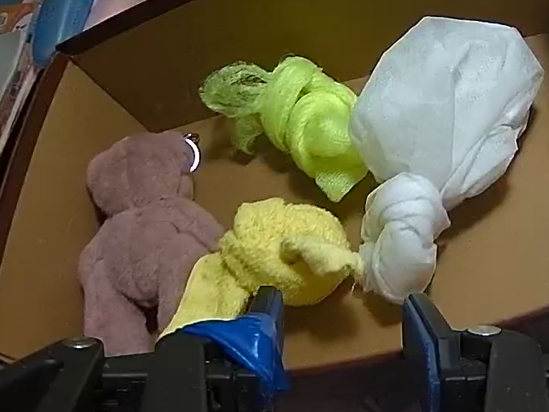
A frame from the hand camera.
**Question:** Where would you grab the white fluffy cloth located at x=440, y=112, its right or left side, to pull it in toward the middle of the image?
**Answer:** left

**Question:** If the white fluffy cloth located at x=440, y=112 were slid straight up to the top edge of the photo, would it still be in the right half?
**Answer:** yes

